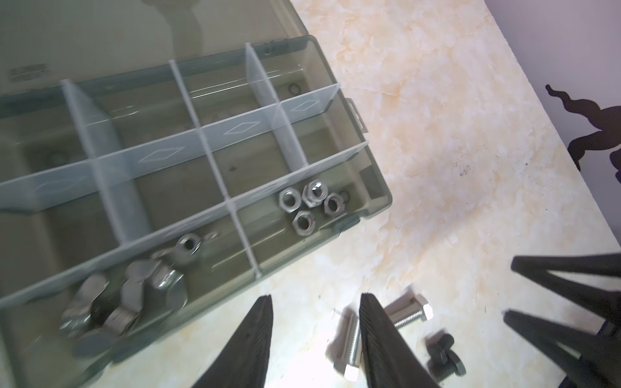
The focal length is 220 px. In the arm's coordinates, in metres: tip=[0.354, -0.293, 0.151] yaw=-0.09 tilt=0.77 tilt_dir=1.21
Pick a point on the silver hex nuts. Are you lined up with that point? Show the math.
Silver hex nuts: pixel (309, 197)
Where the gripper would land if it went straight down: (277, 275)
Offset right in the picture ≈ 0.027 m
Offset up in the picture ≈ 0.074 m
Picture right, in the arm's axes = (cos(yaw), sin(yaw)) = (cos(-0.09), sin(-0.09)) = (0.996, -0.090)
Picture up, in the arm's axes = (-sin(yaw), cos(yaw)) = (0.090, 0.996)
Move = offset right · picture right + offset up · picture up = 0.027 · (0.996, -0.090) + 0.074 · (0.090, 0.996) = (0.034, 0.071) m
New position = tip + move = (0.354, -0.293) + (0.034, 0.071) = (0.388, -0.222) m
Distance to move = √(0.034² + 0.071²) = 0.079 m
Lined up (within 0.02 m)? 0.079 ≥ 0.02, so no
